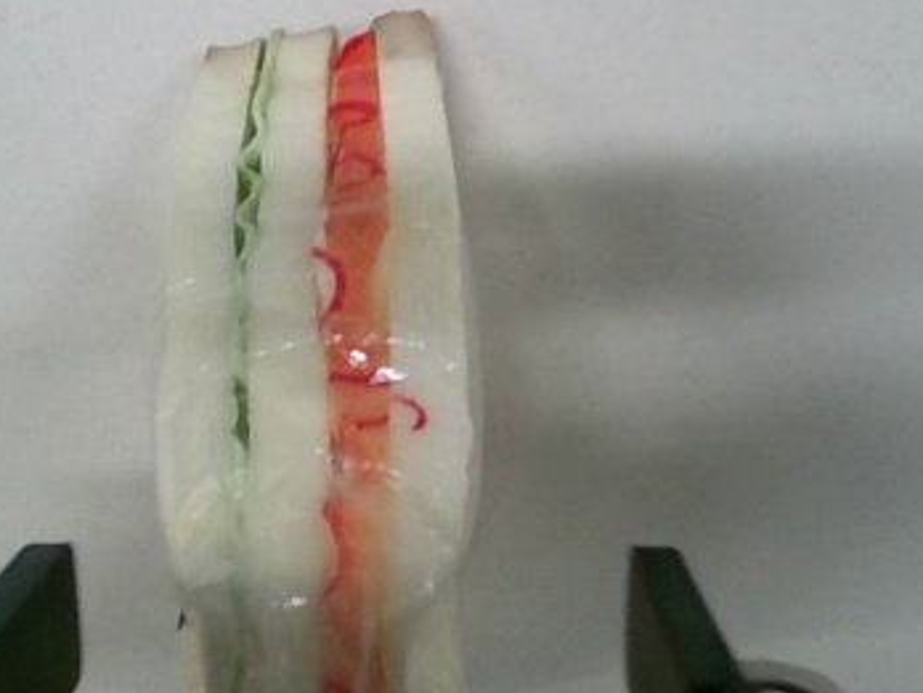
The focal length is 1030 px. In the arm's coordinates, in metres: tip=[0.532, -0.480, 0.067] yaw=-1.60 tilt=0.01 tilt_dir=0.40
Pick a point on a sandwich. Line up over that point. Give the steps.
Sandwich: pixel (319, 436)
Spot straight below the gripper: (360, 569)
Offset right in the image ≈ -0.005 m
Offset up in the image ≈ 0.025 m
Image right, in the arm's axes = (cos(yaw), sin(yaw)) = (cos(-1.60), sin(-1.60)) = (-0.029, -1.000)
Image up, in the arm's axes = (-sin(yaw), cos(yaw)) = (1.000, -0.029)
Move = offset right × image right + offset up × image up = -0.005 × (-0.029, -1.000) + 0.025 × (1.000, -0.029) = (0.025, 0.004) m
New position = tip + move = (0.532, -0.480) + (0.025, 0.004) = (0.557, -0.476) m
Length of the move = √(0.025² + 0.004²) = 0.025 m
Lined up before moving (within 0.02 m)? 0.025 ≥ 0.02, so no
